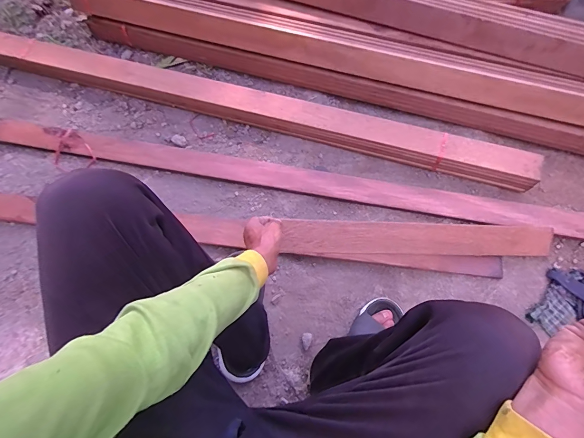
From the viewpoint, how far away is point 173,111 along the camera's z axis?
0.916 metres

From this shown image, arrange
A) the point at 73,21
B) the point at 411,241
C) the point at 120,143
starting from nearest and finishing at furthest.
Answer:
1. the point at 411,241
2. the point at 120,143
3. the point at 73,21

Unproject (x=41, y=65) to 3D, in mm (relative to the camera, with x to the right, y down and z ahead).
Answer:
(-656, -406, 960)

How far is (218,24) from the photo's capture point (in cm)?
83.9

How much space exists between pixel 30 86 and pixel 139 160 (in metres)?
0.416

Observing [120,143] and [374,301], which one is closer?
[374,301]

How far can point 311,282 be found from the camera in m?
0.723

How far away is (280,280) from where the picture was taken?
73.5 cm

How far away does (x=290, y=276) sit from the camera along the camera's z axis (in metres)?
0.735

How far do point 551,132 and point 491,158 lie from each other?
0.193m

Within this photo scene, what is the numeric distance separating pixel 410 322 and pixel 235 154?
638mm

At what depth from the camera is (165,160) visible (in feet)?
2.787

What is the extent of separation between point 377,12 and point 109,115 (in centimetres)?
73.2

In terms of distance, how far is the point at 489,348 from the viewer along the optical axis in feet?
0.875

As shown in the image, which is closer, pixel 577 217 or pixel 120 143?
pixel 577 217

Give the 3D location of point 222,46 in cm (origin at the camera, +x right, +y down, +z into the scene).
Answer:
(-17.0, -43.7, 86.5)

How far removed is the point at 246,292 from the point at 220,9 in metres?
0.745

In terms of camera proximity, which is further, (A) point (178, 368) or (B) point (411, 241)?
(B) point (411, 241)

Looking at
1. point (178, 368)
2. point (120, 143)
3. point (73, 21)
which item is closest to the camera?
point (178, 368)

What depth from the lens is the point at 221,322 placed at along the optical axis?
0.395 m

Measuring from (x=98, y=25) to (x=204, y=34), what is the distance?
1.108 feet

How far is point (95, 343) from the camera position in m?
0.297
